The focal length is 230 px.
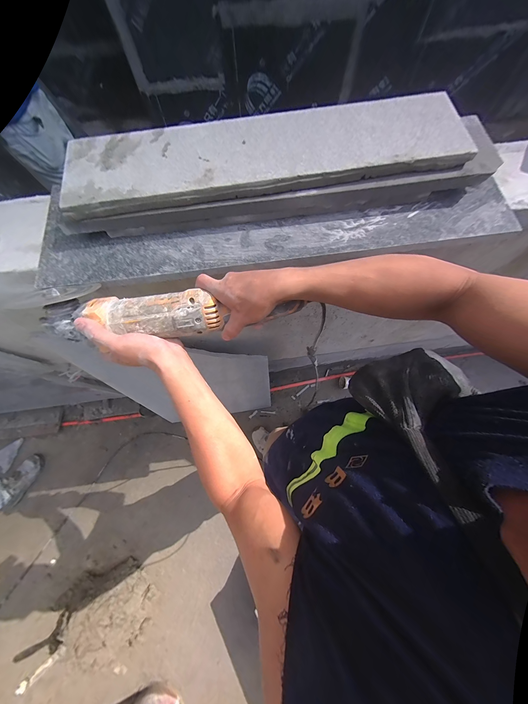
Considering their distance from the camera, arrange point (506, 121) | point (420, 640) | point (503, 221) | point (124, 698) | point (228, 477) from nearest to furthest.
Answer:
point (420, 640)
point (228, 477)
point (503, 221)
point (124, 698)
point (506, 121)

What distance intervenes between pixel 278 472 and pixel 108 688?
1528 millimetres

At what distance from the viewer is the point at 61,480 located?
1.267 meters

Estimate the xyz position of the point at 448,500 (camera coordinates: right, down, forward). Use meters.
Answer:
(0.132, 0.106, 0.165)

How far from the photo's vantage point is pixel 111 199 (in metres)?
0.325

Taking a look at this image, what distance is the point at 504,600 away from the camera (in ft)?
0.398

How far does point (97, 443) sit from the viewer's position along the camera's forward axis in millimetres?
1317

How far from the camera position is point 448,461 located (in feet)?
0.622

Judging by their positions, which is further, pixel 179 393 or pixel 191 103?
pixel 191 103

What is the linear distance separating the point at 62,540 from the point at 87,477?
29.9 cm

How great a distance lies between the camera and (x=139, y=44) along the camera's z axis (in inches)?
55.35

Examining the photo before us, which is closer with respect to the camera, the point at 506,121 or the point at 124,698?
the point at 124,698

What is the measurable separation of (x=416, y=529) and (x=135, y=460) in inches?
57.79

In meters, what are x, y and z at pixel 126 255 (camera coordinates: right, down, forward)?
(-0.216, -0.151, 0.364)

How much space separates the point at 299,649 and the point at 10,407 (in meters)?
1.721

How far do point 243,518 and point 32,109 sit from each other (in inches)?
71.10

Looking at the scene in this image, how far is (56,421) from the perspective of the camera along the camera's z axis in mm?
1308

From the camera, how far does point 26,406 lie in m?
1.228

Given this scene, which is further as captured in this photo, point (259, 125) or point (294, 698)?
point (259, 125)

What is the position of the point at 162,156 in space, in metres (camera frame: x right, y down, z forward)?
(-0.151, -0.291, 0.345)

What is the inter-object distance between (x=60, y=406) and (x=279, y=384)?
1.269 metres

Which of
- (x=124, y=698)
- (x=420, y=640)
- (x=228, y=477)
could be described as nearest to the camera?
(x=420, y=640)

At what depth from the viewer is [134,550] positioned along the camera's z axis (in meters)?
1.170
